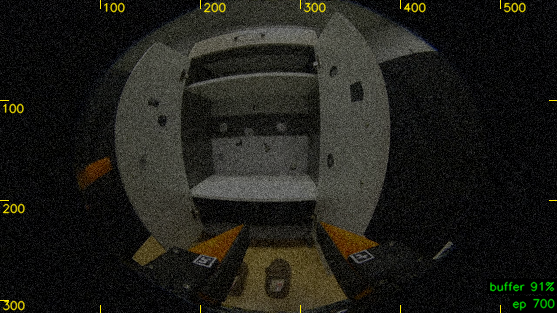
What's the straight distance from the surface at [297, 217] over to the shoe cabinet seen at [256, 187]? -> The Euclidean distance from the surface at [297, 217] to the shoe cabinet seen at [256, 187] measures 11.4 inches.
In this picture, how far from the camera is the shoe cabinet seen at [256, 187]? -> Looking through the camera, the shoe cabinet seen at [256, 187] is about 21.5 inches away.
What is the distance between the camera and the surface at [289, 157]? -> Relative to the camera, the surface at [289, 157] sits at a depth of 28.9 inches.
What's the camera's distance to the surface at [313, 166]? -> From the viewpoint of this photo, the surface at [313, 166] is 24.3 inches away.
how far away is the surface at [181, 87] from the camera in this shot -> The range from the camera to the surface at [181, 87] is 13.3 inches.
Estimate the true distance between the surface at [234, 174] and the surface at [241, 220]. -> The vector from the surface at [234, 174] to the surface at [241, 220] has a length of 10.8 inches.
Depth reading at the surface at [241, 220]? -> The distance between the lens and the surface at [241, 220] is 24.3 inches.
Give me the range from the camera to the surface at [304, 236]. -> The camera is separated from the surface at [304, 236] by 19.7 inches.
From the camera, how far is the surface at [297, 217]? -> The camera sees the surface at [297, 217] at a depth of 25.4 inches.
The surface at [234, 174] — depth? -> Looking through the camera, the surface at [234, 174] is about 28.2 inches away.
